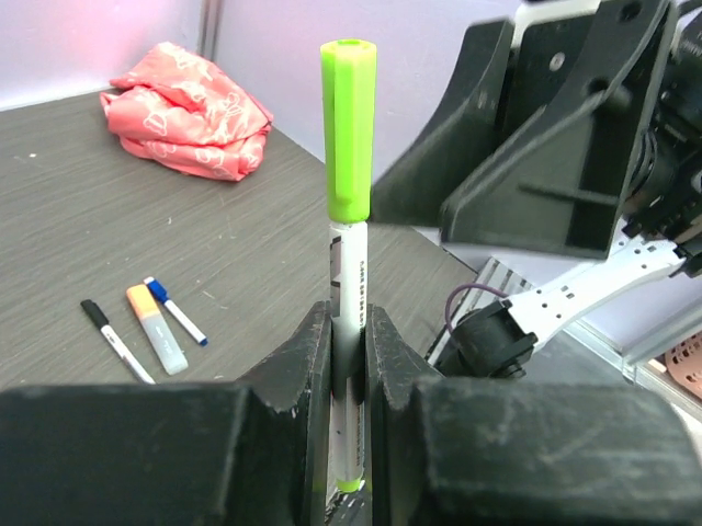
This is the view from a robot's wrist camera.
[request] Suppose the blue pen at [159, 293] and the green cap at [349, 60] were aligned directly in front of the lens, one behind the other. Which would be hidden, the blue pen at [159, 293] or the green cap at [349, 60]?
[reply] the blue pen
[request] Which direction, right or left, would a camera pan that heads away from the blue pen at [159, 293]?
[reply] right
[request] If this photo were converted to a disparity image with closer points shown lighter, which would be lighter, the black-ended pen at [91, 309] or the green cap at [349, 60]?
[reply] the green cap
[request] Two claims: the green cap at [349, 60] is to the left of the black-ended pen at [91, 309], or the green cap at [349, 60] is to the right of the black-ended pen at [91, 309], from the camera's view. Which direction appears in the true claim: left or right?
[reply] right
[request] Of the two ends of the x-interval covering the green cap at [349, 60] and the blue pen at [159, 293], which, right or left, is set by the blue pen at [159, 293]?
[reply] left
